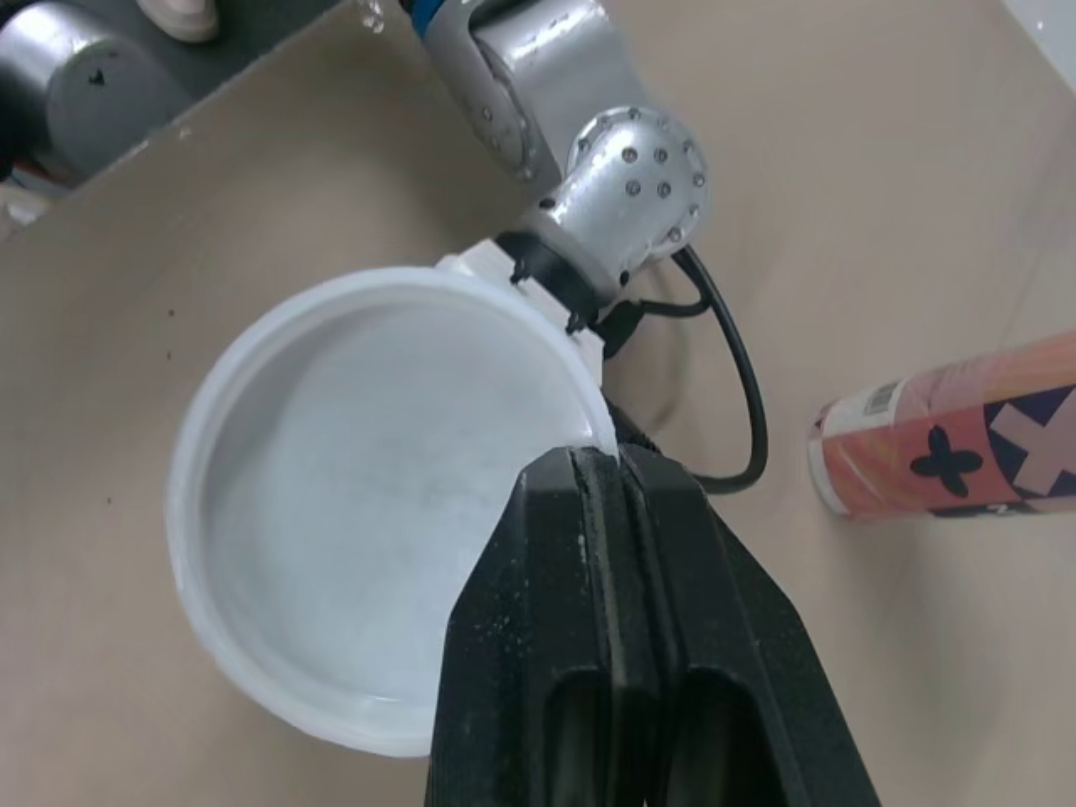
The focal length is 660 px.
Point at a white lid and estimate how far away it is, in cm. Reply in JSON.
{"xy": [360, 436], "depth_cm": 10.3}
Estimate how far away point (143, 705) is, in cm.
19.7
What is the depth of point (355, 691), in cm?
9.4
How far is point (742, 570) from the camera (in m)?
0.07
